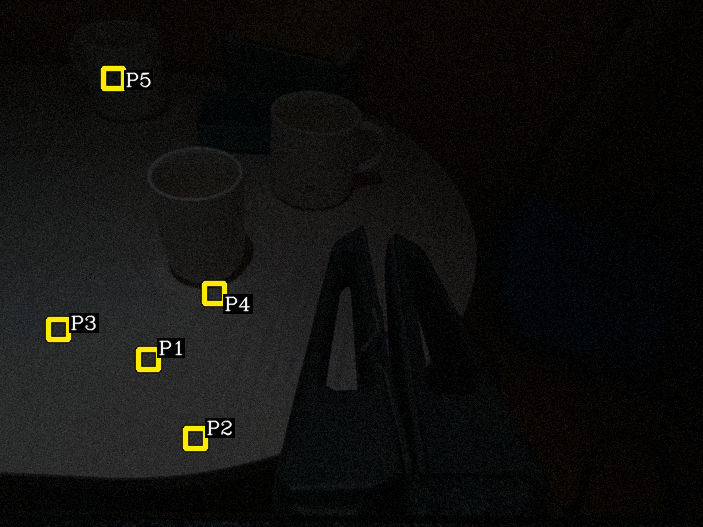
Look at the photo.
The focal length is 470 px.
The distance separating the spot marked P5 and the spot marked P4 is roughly 33.4 centimeters.
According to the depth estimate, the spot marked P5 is 55.5 centimeters from the camera.
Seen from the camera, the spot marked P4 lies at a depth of 40.7 centimeters.
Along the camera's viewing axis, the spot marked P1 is 35.4 centimeters out.
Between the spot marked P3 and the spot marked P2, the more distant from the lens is the spot marked P3.
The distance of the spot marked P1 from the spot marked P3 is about 8.1 centimeters.
